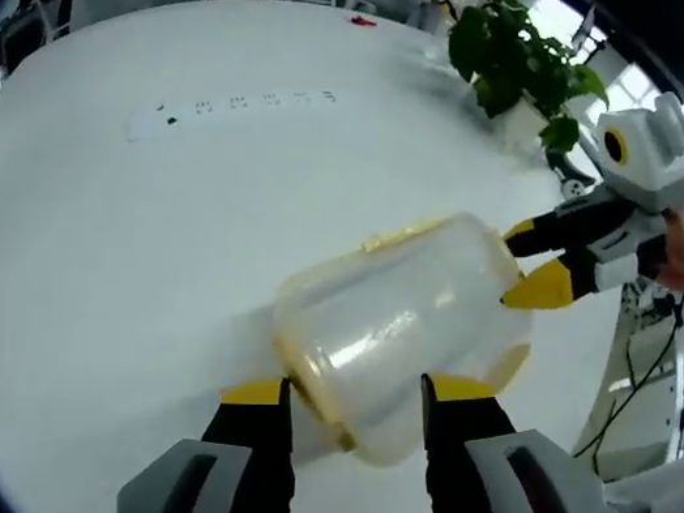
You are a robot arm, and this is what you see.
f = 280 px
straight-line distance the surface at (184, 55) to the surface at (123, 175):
25.7 centimetres
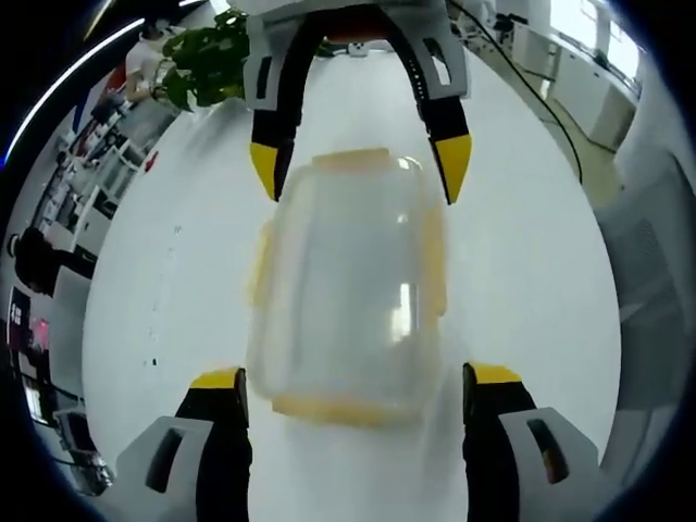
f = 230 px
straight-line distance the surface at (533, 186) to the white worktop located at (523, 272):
11.7 centimetres
